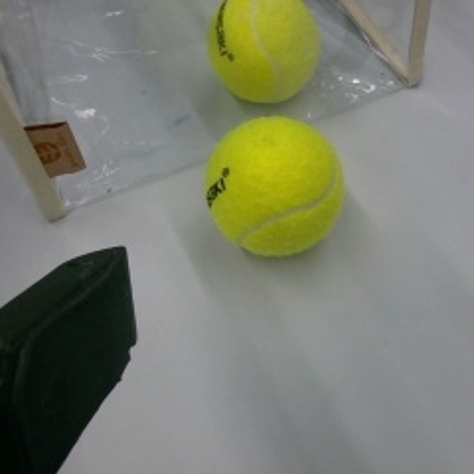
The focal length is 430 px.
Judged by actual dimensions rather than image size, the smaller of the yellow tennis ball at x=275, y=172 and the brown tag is the brown tag.
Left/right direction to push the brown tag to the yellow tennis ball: right.
